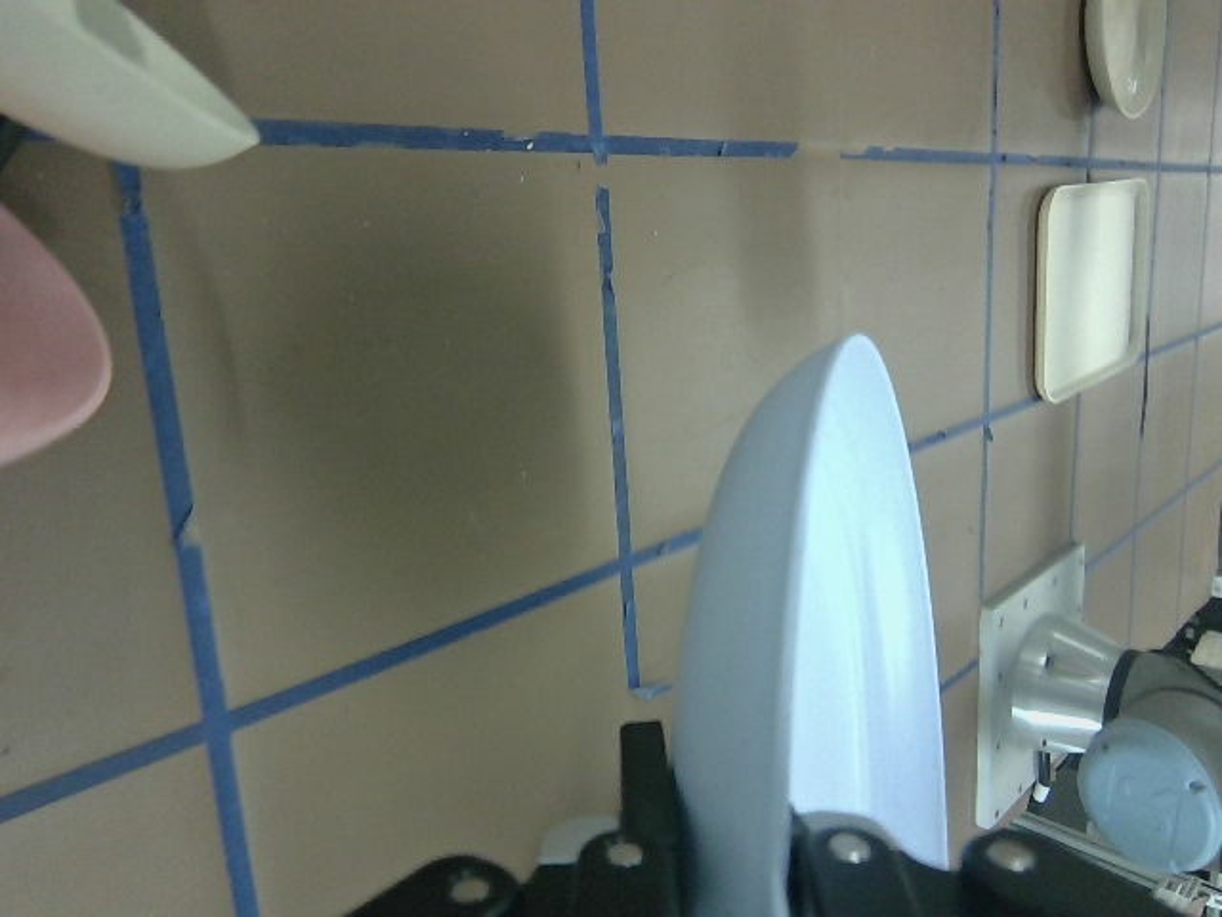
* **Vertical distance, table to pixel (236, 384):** 0.0 inches
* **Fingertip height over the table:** 10.8 inches
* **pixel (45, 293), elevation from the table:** 2.3 inches
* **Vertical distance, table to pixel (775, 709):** 11.9 inches
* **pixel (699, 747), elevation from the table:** 11.4 inches
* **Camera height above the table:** 14.7 inches
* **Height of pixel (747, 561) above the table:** 11.1 inches
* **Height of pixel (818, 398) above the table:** 10.7 inches
